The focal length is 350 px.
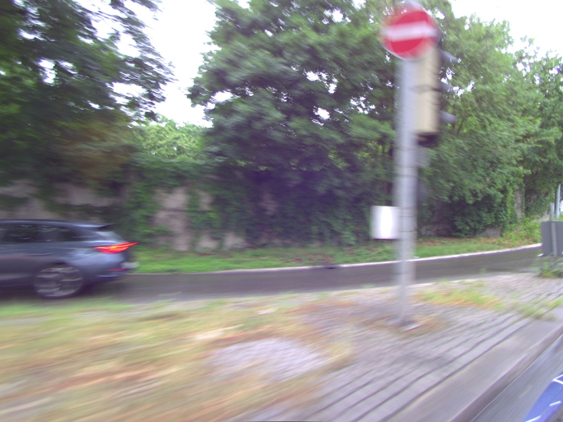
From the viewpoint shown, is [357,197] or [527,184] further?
[527,184]

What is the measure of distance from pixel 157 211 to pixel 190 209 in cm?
111

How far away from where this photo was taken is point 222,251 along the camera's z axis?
11465mm

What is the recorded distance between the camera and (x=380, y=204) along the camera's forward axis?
444 centimetres

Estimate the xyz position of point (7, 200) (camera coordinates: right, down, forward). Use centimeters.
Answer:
(-977, -34, 1252)

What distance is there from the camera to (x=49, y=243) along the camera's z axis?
6531 millimetres

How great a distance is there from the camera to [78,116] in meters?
12.1

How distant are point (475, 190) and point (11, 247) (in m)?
18.4

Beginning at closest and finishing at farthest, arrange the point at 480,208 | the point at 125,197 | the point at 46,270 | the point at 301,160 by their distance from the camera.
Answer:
1. the point at 46,270
2. the point at 301,160
3. the point at 125,197
4. the point at 480,208

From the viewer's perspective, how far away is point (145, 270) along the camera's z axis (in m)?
9.48

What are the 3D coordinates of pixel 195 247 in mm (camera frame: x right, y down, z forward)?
(-2874, 1176, 11696)

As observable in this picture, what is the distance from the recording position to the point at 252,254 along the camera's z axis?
37.9 feet

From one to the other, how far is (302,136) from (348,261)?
416 cm

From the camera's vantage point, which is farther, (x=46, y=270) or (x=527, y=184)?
(x=527, y=184)

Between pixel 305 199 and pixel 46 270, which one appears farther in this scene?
pixel 305 199

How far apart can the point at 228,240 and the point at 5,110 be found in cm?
1144

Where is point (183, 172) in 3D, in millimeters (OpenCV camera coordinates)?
(-3177, -1185, 11306)

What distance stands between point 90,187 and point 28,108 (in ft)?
11.0

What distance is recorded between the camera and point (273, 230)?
533 inches

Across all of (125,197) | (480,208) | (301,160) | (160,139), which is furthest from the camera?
(160,139)

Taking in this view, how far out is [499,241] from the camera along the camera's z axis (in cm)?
1600

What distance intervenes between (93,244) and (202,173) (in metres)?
5.42

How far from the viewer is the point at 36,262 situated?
6.39 metres
